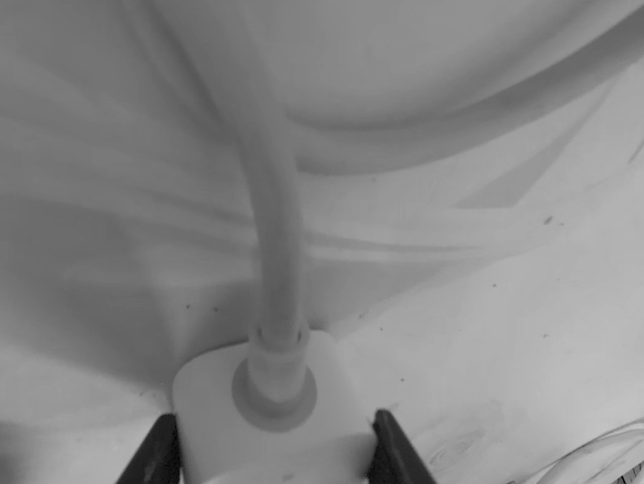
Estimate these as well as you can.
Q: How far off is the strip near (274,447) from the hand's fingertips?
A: 1.6 centimeters
